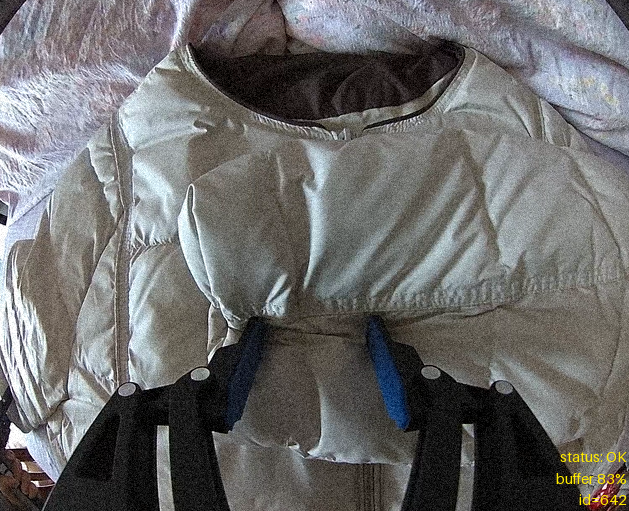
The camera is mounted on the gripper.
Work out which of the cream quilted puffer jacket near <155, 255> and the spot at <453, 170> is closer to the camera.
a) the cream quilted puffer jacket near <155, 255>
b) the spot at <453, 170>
b) the spot at <453, 170>
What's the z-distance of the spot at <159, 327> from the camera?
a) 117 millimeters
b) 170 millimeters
a) 117 millimeters
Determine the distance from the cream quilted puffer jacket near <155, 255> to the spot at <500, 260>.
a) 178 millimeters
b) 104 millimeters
a) 178 millimeters
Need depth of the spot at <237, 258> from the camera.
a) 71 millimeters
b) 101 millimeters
b) 101 millimeters
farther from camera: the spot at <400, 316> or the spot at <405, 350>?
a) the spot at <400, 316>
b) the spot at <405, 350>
a) the spot at <400, 316>
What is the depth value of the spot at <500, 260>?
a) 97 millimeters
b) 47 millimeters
a) 97 millimeters
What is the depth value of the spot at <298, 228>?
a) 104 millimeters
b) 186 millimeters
a) 104 millimeters
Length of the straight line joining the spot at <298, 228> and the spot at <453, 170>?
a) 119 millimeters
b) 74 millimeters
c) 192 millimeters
b) 74 millimeters
